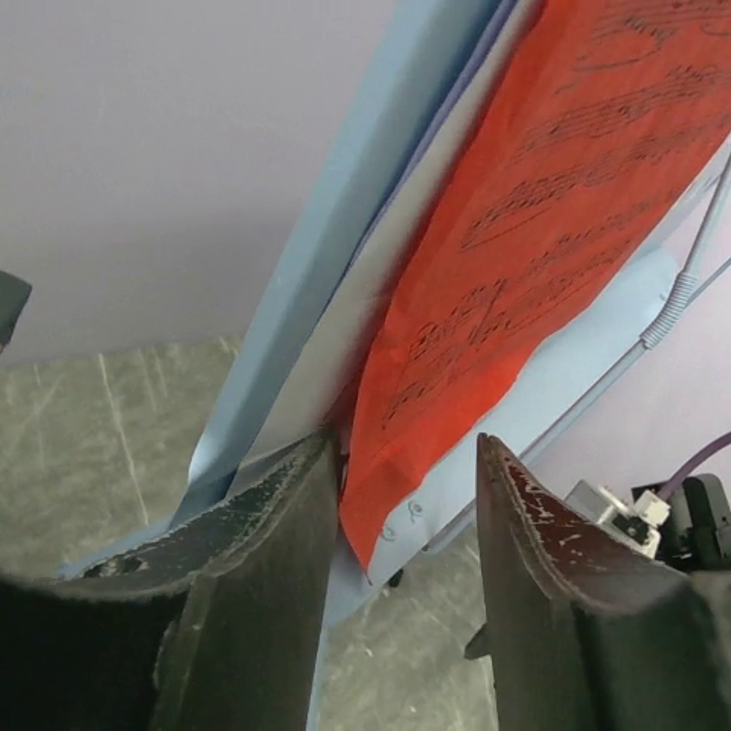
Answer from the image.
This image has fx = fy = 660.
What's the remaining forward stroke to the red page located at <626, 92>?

4.7 centimetres

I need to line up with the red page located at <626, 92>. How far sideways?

4.5 centimetres right

